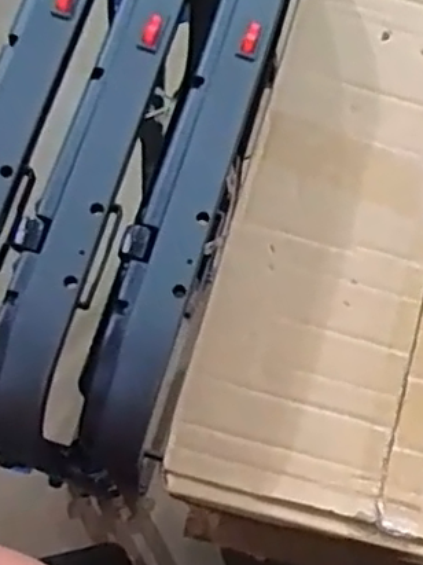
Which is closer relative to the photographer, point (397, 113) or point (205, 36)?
point (205, 36)

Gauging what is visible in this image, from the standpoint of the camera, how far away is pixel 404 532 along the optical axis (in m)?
0.56

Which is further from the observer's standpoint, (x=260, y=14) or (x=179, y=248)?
(x=260, y=14)

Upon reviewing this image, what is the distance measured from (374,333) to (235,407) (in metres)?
0.13

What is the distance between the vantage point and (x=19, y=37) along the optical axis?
56.3 centimetres

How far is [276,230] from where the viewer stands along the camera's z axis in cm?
65.2

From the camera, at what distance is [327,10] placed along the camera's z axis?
70.6 centimetres

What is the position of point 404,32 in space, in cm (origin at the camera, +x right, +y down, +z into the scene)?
(17.1, -22.0, 70.3)

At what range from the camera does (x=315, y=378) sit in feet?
2.02

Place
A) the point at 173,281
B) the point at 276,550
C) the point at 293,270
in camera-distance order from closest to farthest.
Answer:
the point at 173,281, the point at 293,270, the point at 276,550

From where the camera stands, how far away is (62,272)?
0.50 m

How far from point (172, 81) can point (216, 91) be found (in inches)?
1.47

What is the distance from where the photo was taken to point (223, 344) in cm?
62.5

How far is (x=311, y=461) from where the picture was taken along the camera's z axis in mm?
586

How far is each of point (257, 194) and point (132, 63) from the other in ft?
0.53

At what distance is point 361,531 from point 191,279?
0.23 m

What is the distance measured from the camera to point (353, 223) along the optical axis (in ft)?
2.15

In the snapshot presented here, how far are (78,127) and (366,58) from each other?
28.7 cm

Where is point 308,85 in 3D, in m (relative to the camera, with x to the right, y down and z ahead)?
(0.084, -0.169, 0.689)

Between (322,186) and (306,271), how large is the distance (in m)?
0.08

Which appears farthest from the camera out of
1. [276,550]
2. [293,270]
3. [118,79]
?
[276,550]

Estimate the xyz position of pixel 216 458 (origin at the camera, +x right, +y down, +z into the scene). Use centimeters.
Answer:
(0.4, 13.2, 58.8)
